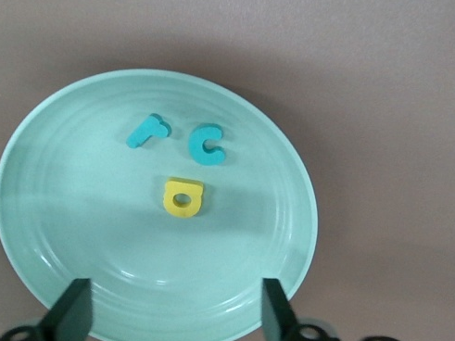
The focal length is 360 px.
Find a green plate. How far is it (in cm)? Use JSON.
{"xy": [76, 207], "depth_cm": 24.2}
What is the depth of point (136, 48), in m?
0.21
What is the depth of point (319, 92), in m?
0.21
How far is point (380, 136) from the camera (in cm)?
21.9
